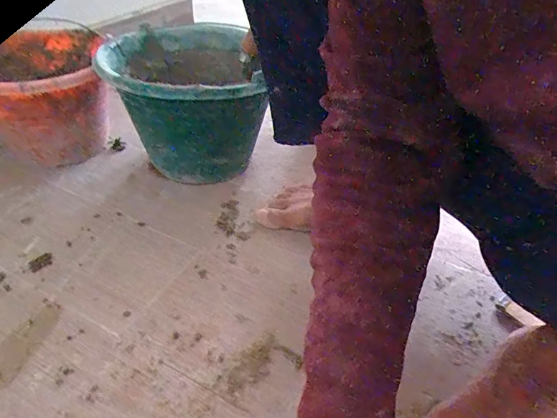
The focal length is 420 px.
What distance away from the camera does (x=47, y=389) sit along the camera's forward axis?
391 millimetres

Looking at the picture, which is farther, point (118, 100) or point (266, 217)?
point (118, 100)

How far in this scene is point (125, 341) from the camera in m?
0.431

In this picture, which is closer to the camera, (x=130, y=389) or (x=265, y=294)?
(x=130, y=389)

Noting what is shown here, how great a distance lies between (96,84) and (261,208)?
311 millimetres

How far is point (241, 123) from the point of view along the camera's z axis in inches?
22.24

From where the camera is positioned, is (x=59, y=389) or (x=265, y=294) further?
(x=265, y=294)

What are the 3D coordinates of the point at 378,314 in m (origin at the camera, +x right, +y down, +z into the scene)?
(0.064, 0.067, 0.268)

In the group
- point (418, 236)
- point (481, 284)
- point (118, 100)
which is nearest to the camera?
point (418, 236)

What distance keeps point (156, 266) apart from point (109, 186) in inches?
7.71

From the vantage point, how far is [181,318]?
455mm

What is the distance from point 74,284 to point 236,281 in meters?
0.189

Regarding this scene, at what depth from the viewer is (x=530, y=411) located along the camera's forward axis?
13.45 inches

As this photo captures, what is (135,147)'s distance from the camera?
0.720 metres

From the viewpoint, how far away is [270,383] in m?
0.411

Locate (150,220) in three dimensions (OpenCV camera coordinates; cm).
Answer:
(-18.2, 1.7, 59.3)

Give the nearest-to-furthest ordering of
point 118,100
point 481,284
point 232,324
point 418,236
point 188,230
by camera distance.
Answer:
point 418,236 < point 232,324 < point 481,284 < point 188,230 < point 118,100

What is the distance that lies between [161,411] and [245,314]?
13.2 centimetres

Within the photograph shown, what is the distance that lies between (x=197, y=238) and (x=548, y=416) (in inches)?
16.72

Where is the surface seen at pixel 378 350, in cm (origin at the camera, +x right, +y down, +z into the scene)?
(6.2, 8.7, 25.7)

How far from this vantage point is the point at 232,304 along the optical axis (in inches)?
18.92

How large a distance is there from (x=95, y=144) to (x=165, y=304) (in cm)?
34.6

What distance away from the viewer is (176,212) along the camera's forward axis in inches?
24.46
